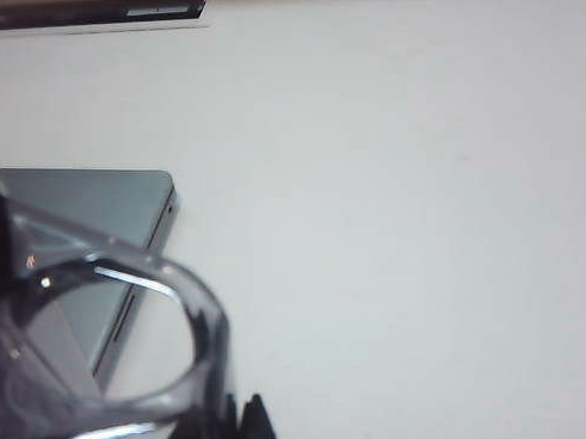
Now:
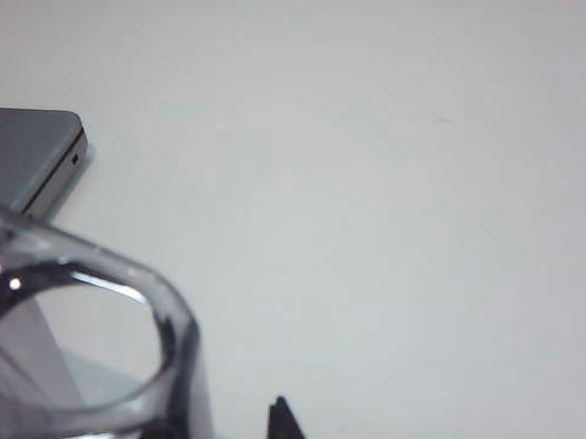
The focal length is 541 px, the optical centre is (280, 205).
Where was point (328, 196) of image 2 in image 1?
[377, 232]
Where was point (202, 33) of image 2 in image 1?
[251, 82]
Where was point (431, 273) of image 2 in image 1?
[466, 296]
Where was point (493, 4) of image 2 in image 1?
[504, 40]
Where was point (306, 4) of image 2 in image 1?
[338, 47]
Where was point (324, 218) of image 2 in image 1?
[376, 253]
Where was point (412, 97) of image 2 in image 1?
[439, 138]
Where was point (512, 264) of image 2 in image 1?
[529, 286]
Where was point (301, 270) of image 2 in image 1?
[363, 297]
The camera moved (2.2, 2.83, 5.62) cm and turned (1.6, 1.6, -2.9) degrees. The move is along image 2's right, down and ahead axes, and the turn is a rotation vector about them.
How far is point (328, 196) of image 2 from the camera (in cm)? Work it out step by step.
Match in image 1: (377, 232)
Lens distortion: small
Without the rotation = (377, 232) rotated by (-1.6, -1.6, 2.9) degrees = (360, 251)
Disparity in y = 251 - 196 = 55 px
Pixels from centre = 251 - 205 = 46 px
Depth = (focal length * move down - pixels from centre * move ahead) / disparity = (541 * 2.83 - 46 * 5.62) / 55 = (1531.03 - 258.52) / 55 = 1272.51 / 55 = 23.1 cm
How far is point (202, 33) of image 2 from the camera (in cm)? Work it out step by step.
Match in image 1: (251, 82)
Lens distortion: small
Without the rotation = (251, 82) rotated by (-1.6, -1.6, 2.9) degrees = (242, 96)
Disparity in y = 96 - 33 = 63 px
Pixels from centre = 96 - 205 = -109 px
Depth = (focal length * move down - pixels from centre * move ahead) / disparity = (541 * 2.83 - (-109) * 5.62) / 63 = (1531.03 - (-612.58)) / 63 = 2143.61 / 63 = 34.0 cm
